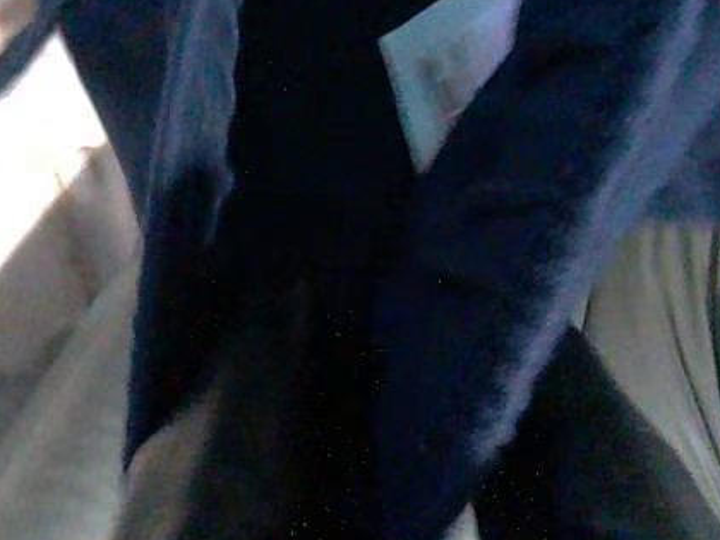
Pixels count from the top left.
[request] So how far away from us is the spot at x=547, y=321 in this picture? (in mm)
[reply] 61
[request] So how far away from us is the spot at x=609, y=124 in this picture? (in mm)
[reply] 64
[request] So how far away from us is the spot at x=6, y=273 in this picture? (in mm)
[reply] 668
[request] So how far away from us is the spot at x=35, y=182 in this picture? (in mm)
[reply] 697
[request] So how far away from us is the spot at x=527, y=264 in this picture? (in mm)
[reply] 62
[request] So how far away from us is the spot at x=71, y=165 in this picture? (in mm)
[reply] 728
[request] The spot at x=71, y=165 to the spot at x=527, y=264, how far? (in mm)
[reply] 749
